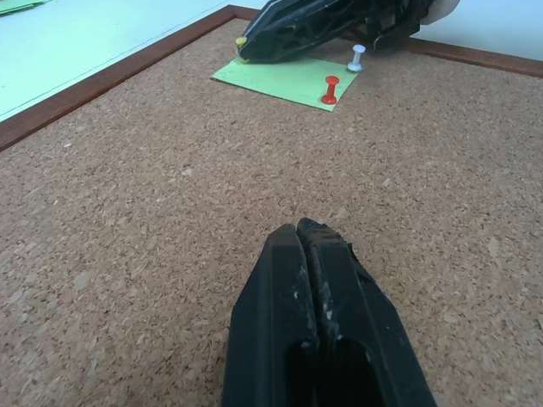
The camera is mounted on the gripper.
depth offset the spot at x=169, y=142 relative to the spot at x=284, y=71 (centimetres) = -5
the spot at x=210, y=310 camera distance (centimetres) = 10
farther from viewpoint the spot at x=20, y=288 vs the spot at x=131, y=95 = spot at x=131, y=95
